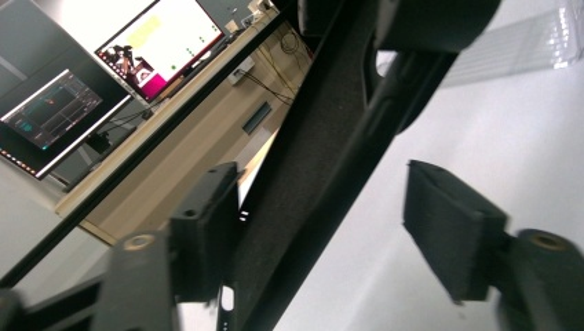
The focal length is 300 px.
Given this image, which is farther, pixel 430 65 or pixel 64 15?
pixel 64 15

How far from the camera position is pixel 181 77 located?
69.37 inches

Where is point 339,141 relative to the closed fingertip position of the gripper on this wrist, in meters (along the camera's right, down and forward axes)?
(0.009, -0.017, 0.003)

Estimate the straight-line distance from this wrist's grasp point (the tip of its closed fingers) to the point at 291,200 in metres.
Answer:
0.022

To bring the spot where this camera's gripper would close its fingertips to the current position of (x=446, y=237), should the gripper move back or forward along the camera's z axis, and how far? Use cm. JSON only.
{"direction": "back", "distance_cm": 3.4}

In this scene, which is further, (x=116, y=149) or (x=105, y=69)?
(x=105, y=69)

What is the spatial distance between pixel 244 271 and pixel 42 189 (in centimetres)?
165.0

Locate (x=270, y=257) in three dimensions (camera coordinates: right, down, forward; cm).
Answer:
(-0.9, 3.8, 12.6)

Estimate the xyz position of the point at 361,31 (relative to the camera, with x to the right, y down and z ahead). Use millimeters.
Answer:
(30, -58, 129)

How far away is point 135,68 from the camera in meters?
1.650

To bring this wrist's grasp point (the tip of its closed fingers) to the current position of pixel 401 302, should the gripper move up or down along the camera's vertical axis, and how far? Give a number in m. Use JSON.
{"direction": "down", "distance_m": 0.078}

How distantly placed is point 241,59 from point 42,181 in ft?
3.980

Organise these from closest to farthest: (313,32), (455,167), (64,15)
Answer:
(313,32), (455,167), (64,15)

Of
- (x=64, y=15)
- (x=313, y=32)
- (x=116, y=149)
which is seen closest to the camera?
(x=313, y=32)

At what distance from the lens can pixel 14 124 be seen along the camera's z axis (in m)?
1.399

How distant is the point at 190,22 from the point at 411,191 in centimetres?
192.4

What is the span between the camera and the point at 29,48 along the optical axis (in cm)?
142.5

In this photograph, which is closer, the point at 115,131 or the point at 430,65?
the point at 430,65

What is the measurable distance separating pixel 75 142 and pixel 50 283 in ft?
2.329

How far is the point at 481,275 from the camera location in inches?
2.81

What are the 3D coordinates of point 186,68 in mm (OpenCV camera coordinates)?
(-627, -574, 1759)

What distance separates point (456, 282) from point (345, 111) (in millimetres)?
71

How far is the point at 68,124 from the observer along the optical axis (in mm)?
1510

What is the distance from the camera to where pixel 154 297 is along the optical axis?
0.052 meters

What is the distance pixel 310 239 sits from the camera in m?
0.089

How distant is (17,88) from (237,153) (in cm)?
106.7

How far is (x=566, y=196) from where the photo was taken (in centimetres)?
16.9
